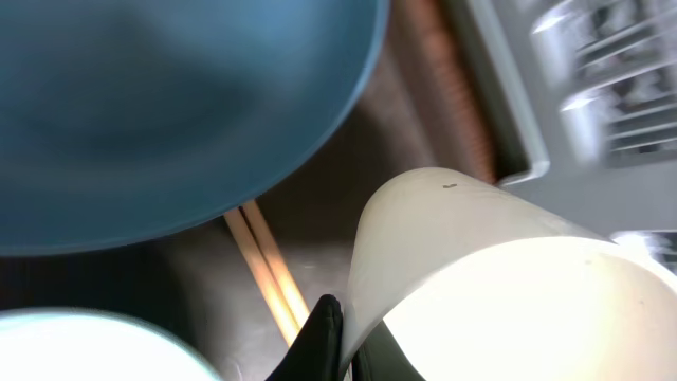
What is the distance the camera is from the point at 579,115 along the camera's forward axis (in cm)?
15.9

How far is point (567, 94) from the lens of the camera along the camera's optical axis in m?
0.16

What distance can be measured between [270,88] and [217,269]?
0.262 feet

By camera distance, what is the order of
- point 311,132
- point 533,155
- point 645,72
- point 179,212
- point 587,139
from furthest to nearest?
point 533,155 > point 587,139 > point 645,72 > point 311,132 > point 179,212

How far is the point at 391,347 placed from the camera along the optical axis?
0.06 m

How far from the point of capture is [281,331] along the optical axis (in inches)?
5.97

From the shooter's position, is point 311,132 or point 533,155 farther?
point 533,155

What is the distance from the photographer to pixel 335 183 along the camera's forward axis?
17.0 cm

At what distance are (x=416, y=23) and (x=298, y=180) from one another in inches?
4.51

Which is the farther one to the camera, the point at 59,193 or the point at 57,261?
the point at 57,261

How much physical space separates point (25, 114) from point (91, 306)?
0.07 meters

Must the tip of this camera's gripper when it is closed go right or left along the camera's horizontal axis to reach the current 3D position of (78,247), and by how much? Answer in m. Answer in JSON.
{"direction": "left", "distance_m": 0.062}

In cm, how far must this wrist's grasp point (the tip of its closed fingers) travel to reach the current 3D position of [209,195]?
5.0

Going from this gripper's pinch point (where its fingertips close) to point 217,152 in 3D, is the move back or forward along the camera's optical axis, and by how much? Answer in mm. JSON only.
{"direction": "forward", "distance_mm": 32}

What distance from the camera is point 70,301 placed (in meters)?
0.13

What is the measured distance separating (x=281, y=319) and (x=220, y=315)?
2.6cm

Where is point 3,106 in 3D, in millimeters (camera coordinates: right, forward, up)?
(-116, 117, 29)

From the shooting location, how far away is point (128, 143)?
0.417 feet

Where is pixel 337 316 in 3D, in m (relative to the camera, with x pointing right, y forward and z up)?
(-0.001, 0.082, -0.030)

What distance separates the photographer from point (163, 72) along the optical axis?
0.14 meters

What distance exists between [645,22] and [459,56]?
0.294ft

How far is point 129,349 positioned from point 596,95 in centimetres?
21.5

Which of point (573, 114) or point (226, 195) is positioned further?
point (573, 114)

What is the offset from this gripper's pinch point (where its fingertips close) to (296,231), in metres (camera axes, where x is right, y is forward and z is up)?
(-0.020, 0.065, 0.015)

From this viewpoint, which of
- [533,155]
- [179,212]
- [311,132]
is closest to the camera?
[179,212]

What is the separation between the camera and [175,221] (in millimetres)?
89

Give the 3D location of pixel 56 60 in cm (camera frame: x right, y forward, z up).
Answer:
(-10.4, 12.5, 4.8)
